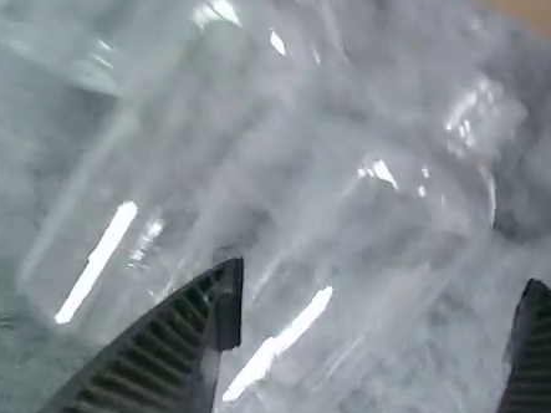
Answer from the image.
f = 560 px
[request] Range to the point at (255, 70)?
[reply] 17.0 cm
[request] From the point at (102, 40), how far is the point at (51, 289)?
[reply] 8.2 cm
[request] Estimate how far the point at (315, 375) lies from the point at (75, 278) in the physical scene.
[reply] 8.4 cm
